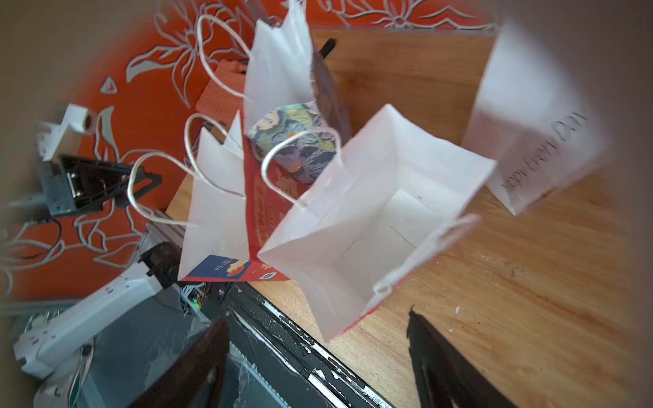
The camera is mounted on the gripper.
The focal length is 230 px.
Q1. For the point at column 390, row 331 and the point at column 181, row 134, which is farther from the camera?
A1. The point at column 181, row 134

Q2. Answer this for the image: the point at column 245, row 28 closer to the camera than the point at column 584, row 289?
A2. No

Q3. Report the depth value at the point at column 537, row 92. Measure in centimeters.
A3. 24.5 centimetres

Q4. What's the distance to the point at column 201, row 303 from the camera position in centimeters?
A4. 58.9 centimetres

